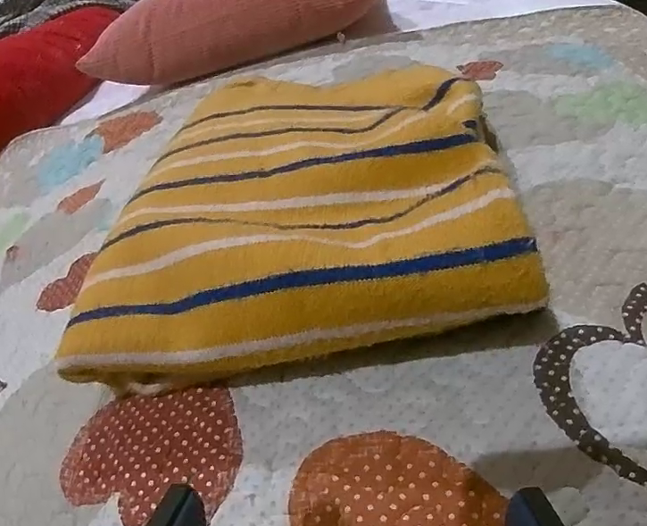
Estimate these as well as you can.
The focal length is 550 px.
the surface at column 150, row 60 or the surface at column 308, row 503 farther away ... the surface at column 150, row 60
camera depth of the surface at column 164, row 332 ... 21.1 cm
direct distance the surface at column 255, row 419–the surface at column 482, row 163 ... 13.9 cm
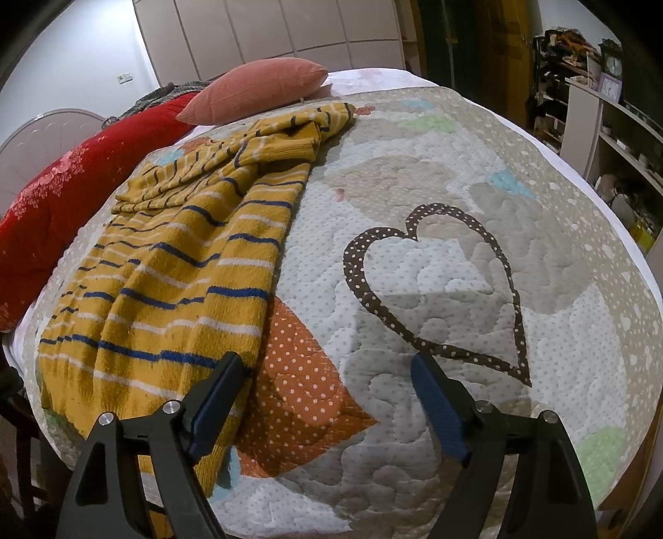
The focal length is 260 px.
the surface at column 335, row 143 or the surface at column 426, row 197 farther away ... the surface at column 335, row 143
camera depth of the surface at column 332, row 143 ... 28.3 cm
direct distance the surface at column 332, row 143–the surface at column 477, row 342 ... 27.8 cm
